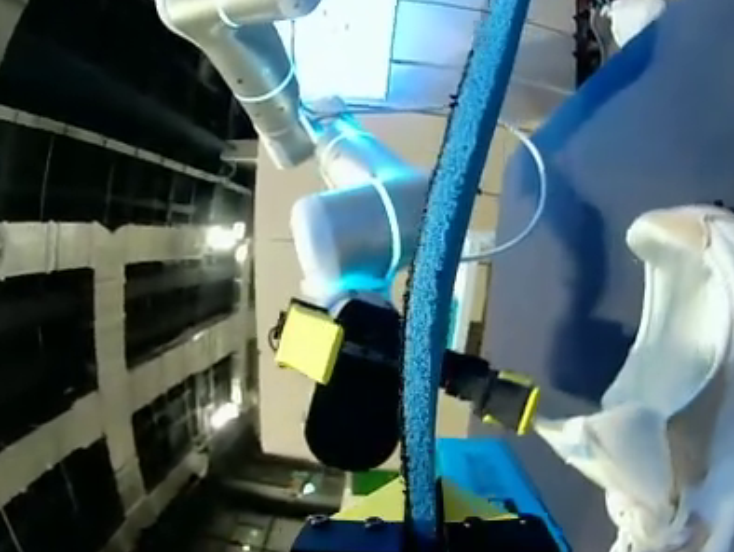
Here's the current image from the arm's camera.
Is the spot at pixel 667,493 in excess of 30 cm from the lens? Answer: No
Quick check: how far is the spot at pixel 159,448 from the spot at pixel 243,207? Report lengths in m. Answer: approx 4.627 m
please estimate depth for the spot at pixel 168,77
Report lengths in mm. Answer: I'd estimate 4649 mm.
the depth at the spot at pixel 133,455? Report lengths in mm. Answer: Around 4904 mm.
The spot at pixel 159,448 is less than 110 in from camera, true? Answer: No
